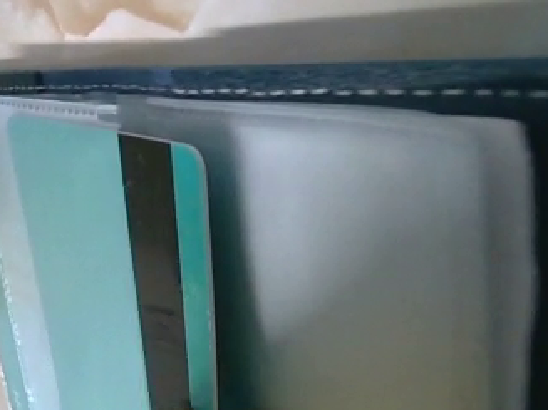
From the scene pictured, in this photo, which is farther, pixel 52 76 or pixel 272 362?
pixel 52 76

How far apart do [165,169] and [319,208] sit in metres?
0.02

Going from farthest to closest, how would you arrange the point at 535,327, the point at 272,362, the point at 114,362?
the point at 114,362 → the point at 272,362 → the point at 535,327

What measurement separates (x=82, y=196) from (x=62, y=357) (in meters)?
0.04

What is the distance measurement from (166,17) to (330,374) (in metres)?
0.05

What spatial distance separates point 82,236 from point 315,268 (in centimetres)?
4.5

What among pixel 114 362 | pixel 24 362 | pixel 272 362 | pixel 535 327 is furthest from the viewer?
pixel 24 362

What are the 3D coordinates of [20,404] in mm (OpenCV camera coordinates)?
(-57, 45, 144)

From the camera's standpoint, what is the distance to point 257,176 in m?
0.08

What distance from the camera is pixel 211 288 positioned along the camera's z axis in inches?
3.33

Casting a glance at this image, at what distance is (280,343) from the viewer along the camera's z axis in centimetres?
8.2

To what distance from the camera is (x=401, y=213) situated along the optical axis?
0.07 meters

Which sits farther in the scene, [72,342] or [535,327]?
[72,342]

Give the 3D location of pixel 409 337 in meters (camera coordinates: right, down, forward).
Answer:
(0.014, 0.014, 0.069)

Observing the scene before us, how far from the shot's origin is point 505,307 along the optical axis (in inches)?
2.42

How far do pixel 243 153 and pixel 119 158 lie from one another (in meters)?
0.02

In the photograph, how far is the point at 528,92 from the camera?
0.187 ft

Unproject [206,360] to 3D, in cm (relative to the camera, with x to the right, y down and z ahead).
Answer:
(-0.9, 2.1, 8.7)

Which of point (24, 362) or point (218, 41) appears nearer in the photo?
point (218, 41)

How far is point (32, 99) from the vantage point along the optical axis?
0.11 meters

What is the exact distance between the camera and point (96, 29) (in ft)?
0.35

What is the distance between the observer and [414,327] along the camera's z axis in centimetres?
6.8

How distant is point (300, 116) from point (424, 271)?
2.1cm
